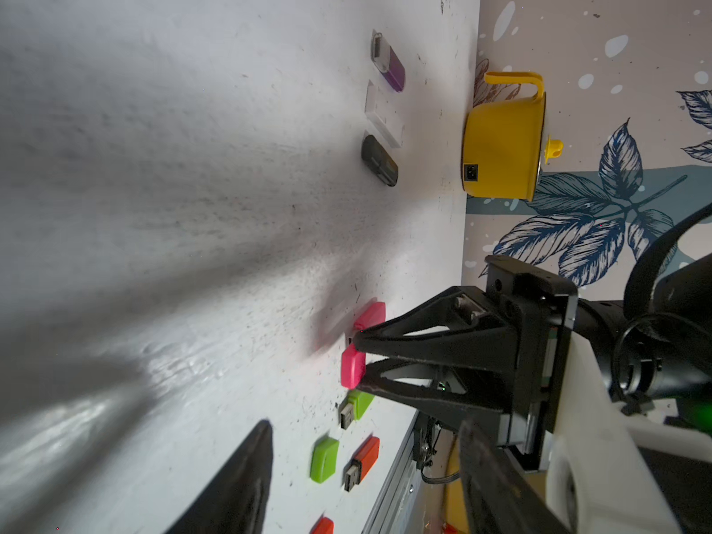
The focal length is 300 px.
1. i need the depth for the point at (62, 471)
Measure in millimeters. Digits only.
78
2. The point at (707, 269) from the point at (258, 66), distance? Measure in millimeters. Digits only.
213
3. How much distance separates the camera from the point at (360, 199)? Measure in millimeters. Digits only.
203
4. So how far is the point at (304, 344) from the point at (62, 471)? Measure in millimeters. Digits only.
97
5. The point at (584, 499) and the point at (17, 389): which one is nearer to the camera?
point at (17, 389)
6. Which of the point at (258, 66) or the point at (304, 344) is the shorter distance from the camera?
point at (258, 66)
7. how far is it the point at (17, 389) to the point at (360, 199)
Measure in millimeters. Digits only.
169
